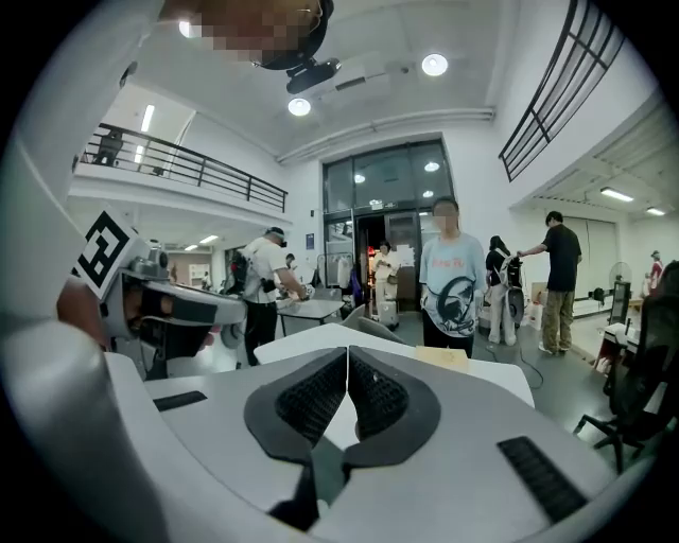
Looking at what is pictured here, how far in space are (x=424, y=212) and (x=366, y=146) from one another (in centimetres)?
240.0

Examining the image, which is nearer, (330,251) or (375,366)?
(375,366)

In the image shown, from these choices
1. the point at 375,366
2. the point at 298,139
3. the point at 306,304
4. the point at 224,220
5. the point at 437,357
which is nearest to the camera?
the point at 375,366

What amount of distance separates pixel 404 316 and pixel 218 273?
244.86 inches

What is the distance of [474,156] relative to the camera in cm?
257.8

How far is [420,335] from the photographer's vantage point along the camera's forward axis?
2410mm

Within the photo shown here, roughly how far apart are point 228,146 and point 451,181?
546.4 cm

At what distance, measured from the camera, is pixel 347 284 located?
13.103 feet

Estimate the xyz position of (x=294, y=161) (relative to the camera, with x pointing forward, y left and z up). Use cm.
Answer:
(450.2, 169.8, 355.3)

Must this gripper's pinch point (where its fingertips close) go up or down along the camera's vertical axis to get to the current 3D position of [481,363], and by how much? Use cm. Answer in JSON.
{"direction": "down", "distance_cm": 33.9}

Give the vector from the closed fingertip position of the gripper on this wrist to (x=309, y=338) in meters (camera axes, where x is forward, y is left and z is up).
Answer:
(0.802, 0.217, -0.356)

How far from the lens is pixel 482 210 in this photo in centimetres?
265.5

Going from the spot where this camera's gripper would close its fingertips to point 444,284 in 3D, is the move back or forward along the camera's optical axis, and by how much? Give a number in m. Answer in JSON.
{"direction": "forward", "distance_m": 0.853}

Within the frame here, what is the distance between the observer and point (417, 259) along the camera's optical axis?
3.599 m

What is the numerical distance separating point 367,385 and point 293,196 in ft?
17.982

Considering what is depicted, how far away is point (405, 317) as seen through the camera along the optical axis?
3.340 metres

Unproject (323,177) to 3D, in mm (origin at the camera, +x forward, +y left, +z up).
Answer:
(4520, 727, 2878)

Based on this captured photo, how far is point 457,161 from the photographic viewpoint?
2.780 m

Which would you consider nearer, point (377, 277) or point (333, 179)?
point (377, 277)

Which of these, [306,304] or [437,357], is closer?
[437,357]

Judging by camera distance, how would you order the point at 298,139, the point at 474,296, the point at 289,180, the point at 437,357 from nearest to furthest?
the point at 437,357
the point at 474,296
the point at 298,139
the point at 289,180

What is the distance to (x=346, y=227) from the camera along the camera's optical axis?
14.190 ft

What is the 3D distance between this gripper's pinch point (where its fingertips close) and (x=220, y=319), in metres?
0.118

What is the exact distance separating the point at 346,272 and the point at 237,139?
4.589 meters

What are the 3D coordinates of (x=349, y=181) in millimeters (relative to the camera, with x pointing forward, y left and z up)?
(4235, -83, 2539)

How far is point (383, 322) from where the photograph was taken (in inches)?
109.55

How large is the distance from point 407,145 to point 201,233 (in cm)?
622.5
